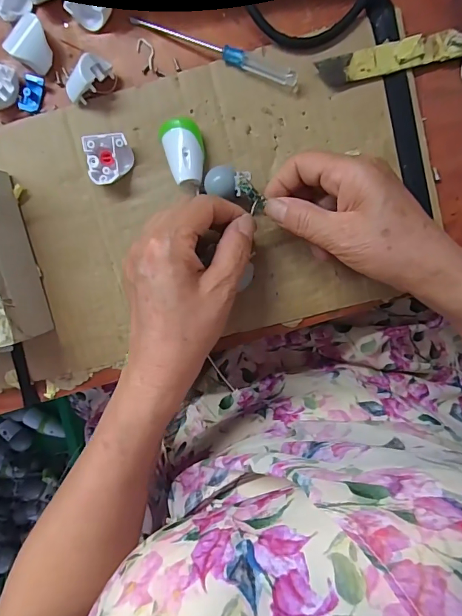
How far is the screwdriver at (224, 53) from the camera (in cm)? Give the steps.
Edge pixels: (133, 17), (297, 82)
Real size across the view ≈ 12.4 cm
Size in pixels = √((297 - 133)² + (82 - 17)²) = 176 px
Focal length ≈ 400 px
Depth = focal length × real size / size in pixels = 400 × 12.4 / 176 = 28.2 cm
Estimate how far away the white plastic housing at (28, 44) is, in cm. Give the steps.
Edge pixels: (8, 35), (52, 65)
Real size across the view ≈ 3.8 cm
Size in pixels = √((52 - 8)² + (65 - 35)²) = 53 px
Depth = focal length × real size / size in pixels = 400 × 3.8 / 53 = 28.7 cm
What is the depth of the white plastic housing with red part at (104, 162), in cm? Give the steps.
Edge pixels: (85, 158), (134, 158)
Real size across the view ≈ 3.6 cm
Size in pixels = 134 - 85 = 49 px
Depth = focal length × real size / size in pixels = 400 × 3.6 / 49 = 29.4 cm
